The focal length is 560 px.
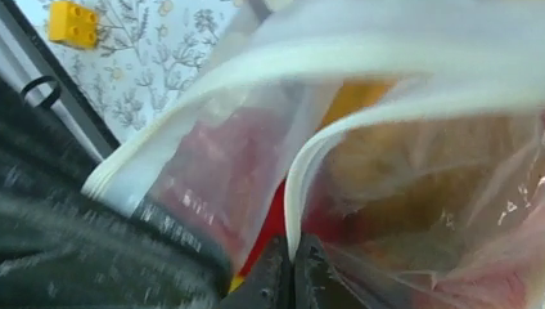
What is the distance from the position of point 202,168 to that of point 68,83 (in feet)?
1.31

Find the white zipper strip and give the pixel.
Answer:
[300,188]

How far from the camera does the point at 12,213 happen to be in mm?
118

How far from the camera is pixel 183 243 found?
12.8 cm

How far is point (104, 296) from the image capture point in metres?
0.13

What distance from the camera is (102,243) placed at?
0.12m

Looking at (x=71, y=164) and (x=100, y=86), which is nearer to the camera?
(x=71, y=164)

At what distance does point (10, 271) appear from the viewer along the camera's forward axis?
0.13 m

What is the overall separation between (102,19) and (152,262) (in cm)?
39.3

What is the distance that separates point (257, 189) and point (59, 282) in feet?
0.17

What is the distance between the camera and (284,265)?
4.49 inches

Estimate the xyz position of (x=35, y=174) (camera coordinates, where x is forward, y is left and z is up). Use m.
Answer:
(0.121, 0.050, -0.004)

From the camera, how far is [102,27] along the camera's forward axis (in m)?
0.47

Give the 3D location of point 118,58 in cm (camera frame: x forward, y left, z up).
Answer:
(46.1, 12.4, 7.7)

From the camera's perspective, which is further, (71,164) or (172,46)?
(172,46)

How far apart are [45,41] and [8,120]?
16.21 inches

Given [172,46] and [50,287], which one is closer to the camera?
[50,287]

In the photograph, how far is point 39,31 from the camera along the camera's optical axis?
1.665 ft
